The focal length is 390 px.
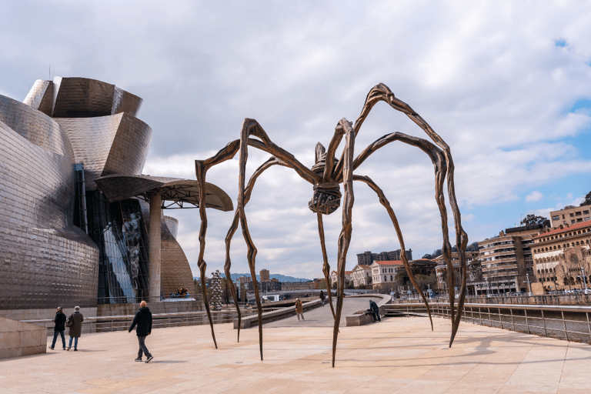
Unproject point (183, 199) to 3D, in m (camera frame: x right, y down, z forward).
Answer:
(-12.34, 0.30, 43.09)

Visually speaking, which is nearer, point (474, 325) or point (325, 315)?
point (474, 325)

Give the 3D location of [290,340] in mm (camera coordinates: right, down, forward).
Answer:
(-137, 3943, 10742)

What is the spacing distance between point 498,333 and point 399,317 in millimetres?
10833

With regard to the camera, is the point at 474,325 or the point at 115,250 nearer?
the point at 474,325

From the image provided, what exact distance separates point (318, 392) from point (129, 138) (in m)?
39.6

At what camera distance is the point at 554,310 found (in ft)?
24.3

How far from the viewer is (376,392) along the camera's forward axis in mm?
4520

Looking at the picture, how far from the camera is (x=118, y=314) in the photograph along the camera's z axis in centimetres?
3094

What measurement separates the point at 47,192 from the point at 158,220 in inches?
478

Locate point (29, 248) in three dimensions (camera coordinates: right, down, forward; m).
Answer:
(-17.12, 3.34, 25.17)

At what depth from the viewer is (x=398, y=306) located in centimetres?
2116

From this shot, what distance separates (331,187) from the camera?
7777 mm

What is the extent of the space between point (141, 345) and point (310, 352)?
3470mm

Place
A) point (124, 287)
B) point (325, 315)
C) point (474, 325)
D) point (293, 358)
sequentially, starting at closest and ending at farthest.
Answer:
1. point (293, 358)
2. point (474, 325)
3. point (325, 315)
4. point (124, 287)

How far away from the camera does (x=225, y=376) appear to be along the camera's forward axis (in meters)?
5.90

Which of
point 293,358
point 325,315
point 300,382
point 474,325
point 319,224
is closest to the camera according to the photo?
point 300,382

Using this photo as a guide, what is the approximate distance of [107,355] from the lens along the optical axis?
964 cm

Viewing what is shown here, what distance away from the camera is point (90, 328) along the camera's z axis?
1838 cm

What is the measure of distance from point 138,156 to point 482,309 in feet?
116

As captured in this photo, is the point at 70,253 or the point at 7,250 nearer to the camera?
the point at 7,250

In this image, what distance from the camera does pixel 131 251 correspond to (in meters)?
40.5

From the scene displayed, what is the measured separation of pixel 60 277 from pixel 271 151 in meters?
26.7
